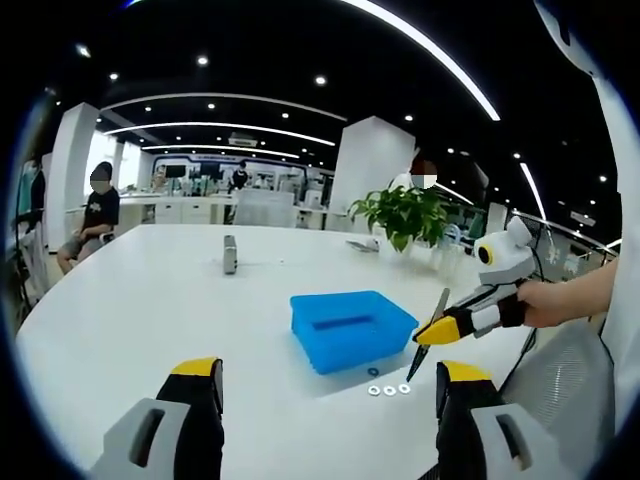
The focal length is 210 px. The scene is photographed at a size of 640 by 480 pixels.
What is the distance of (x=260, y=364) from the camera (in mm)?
234

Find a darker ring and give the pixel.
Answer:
(372, 373)

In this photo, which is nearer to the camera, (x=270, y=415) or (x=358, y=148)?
(x=270, y=415)

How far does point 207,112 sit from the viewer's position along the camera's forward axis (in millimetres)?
2844

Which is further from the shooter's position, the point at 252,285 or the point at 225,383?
the point at 252,285

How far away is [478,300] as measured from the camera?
0.733ft

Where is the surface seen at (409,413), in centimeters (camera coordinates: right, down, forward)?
(9.0, 18.1, 18.7)

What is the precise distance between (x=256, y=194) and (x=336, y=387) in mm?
1620

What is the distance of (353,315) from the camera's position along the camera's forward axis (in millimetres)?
374

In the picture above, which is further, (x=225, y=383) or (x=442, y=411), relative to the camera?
(x=225, y=383)

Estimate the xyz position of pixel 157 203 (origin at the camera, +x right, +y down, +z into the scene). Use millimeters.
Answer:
(-2085, -665, 1815)

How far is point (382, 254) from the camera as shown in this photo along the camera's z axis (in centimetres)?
88.6

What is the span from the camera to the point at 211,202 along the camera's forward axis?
214.7cm

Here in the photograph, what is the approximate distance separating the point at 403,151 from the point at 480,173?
59.36 inches

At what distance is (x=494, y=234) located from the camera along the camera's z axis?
206mm

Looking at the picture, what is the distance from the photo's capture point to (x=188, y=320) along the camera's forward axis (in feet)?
0.891

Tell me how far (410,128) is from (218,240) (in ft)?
11.669

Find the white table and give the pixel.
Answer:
[120,330]

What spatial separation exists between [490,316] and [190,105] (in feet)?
15.078
